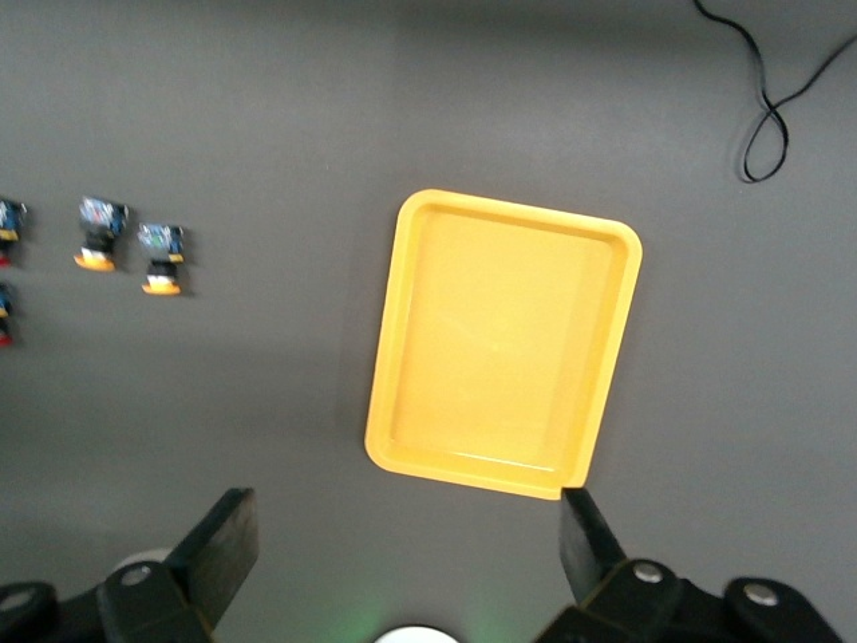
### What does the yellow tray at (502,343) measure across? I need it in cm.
Somewhere near 26.8 cm.

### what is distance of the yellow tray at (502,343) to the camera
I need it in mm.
Roughly 609 mm.

